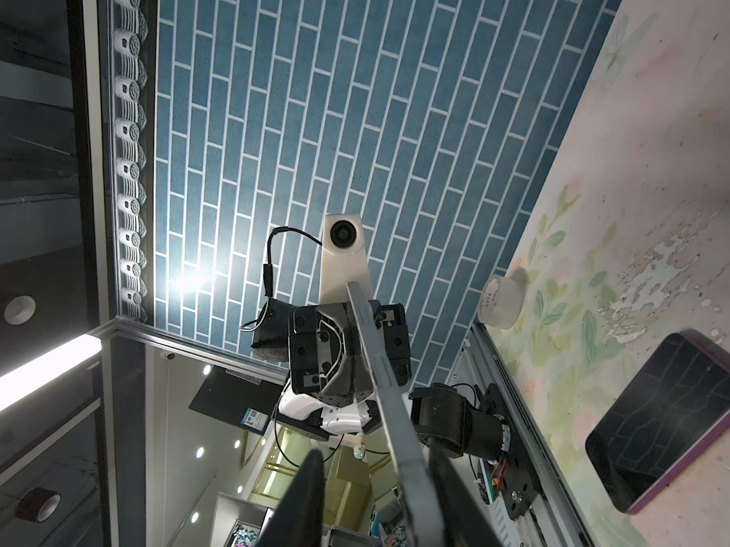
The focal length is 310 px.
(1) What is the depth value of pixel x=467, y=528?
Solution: About 6.1 centimeters.
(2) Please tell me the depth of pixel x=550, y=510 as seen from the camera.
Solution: That's 34.6 centimeters.
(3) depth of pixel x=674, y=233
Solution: It's 29.7 centimeters away.
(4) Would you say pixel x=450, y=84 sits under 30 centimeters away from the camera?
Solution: No
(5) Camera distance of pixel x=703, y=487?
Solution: Looks like 21.2 centimeters.
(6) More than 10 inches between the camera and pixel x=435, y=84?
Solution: Yes
